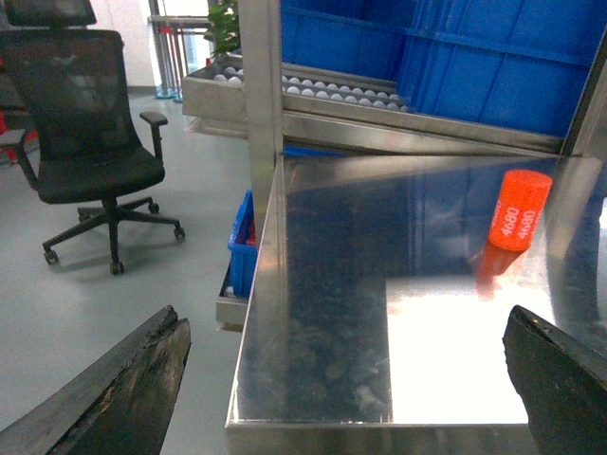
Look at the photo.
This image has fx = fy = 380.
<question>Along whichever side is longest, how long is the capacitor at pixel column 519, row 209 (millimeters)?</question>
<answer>94</answer>
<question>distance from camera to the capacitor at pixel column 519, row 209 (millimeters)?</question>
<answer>417</answer>
